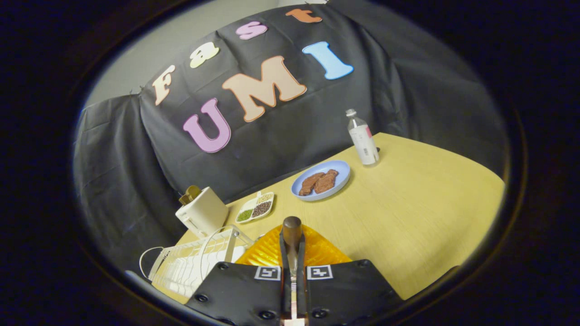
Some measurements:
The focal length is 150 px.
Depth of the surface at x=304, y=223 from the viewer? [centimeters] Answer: The surface at x=304, y=223 sits about 32.7 cm away.
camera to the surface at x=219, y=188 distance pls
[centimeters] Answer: That's 85.0 cm.
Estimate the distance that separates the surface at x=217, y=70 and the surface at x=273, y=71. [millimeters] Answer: ~344 mm
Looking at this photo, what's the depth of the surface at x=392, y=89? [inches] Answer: I'd say 20.2 in.
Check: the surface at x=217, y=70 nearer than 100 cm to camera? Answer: Yep
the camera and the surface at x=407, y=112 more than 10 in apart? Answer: Yep
